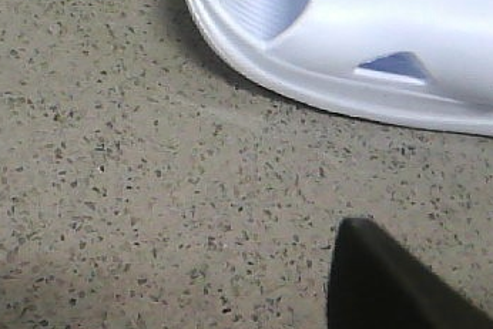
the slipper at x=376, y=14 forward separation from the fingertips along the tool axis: 0.157 meters
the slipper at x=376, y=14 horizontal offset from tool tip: 0.080 meters to the right
